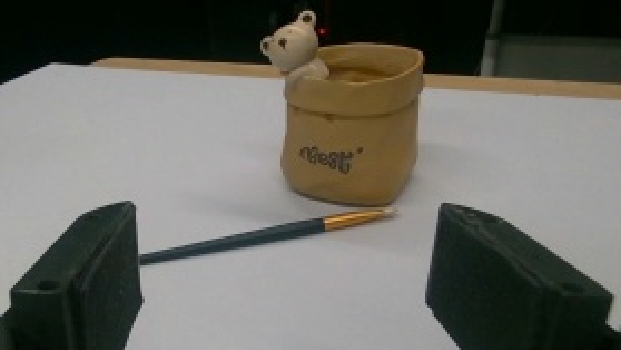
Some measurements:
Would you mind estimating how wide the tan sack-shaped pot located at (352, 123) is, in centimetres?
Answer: 7.4 centimetres.
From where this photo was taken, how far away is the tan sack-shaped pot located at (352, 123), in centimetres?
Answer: 25.9 centimetres.
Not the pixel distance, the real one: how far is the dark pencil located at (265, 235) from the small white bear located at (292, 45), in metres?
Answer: 0.103 metres.
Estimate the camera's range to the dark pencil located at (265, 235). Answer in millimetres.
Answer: 274 millimetres.
